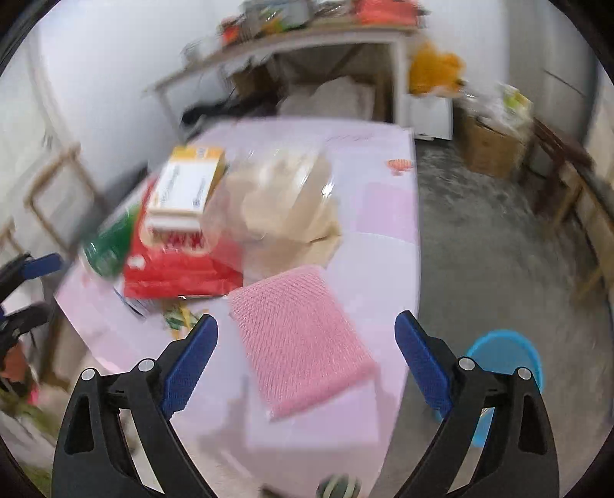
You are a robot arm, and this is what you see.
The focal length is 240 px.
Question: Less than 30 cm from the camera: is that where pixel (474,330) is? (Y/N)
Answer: N

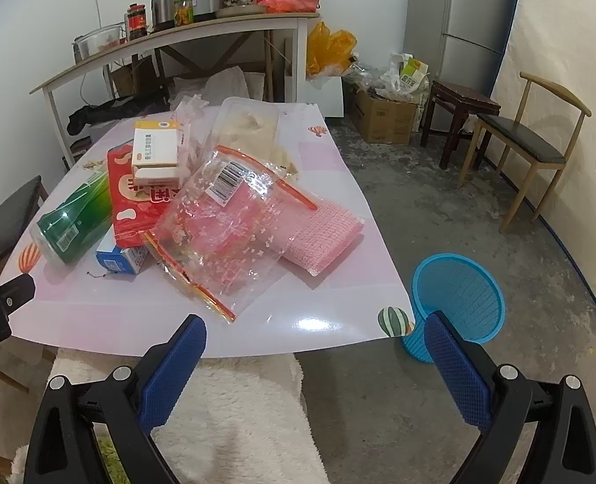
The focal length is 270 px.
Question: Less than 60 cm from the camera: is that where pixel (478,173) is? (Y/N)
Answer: N

